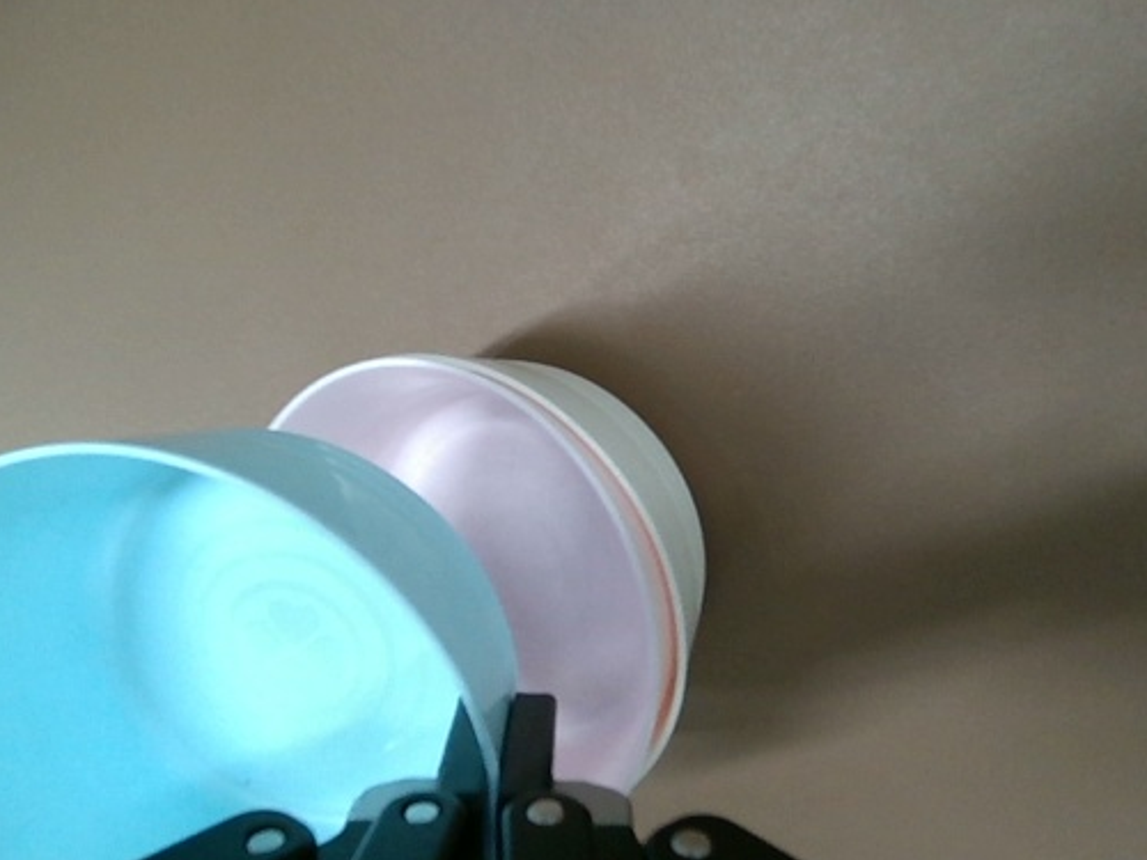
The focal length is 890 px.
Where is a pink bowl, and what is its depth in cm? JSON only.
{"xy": [565, 560], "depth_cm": 23.8}
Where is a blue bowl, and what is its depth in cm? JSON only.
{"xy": [175, 675], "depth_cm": 18.7}
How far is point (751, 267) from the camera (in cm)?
20.7
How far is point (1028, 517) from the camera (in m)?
0.192
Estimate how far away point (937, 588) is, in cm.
20.5
